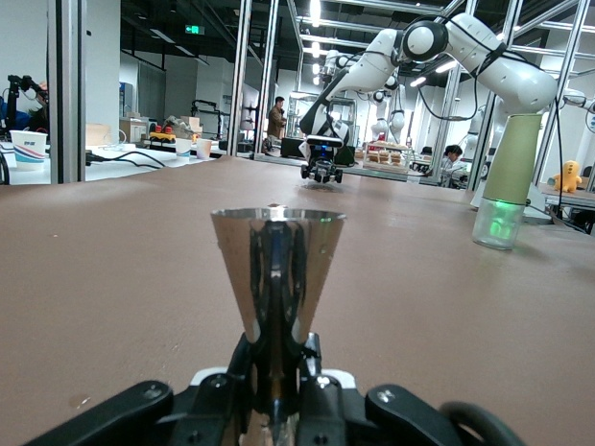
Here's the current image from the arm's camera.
Can you tell how far the shiny metal cone-shaped measuring cup at (278, 277) is from the camera? Say it as you would aloud. Four inches.
Find the distance between the shiny metal cone-shaped measuring cup at (278, 277) and the surface at (63, 73). Say it as you would aloud. Twenty-five inches.
Estimate the camera's range to the surface at (77, 157). Say it as you would aloud. Twenty-five inches.
What is the distance between the surface at (133, 173) and the surface at (7, 182), measured point to point? Say it as you would aloud. Eighteen inches.
Find the distance between the surface at (7, 182) and the camera. Say it as you would aloud. Twenty-three inches.
In this picture, how far from the camera is the surface at (464, 246)? Say it as you would aloud. Twenty-five inches.
